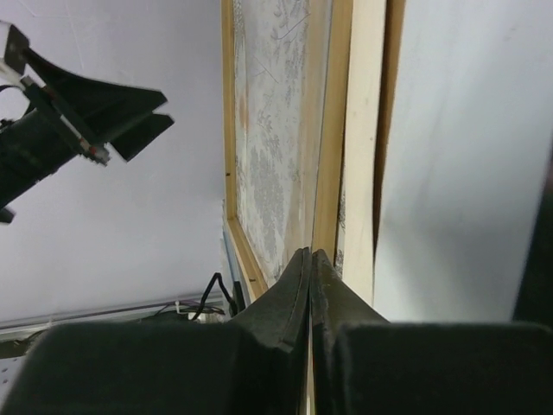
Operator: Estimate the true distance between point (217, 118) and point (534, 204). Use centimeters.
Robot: roughly 63.4 cm
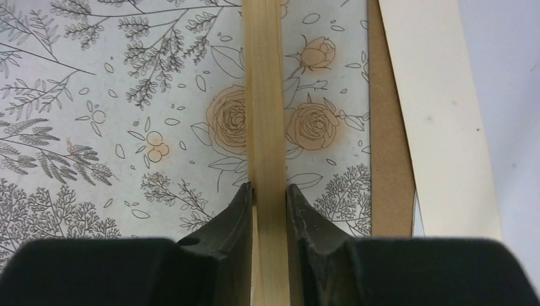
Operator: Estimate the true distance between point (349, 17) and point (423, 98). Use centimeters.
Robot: roughly 5.9 cm
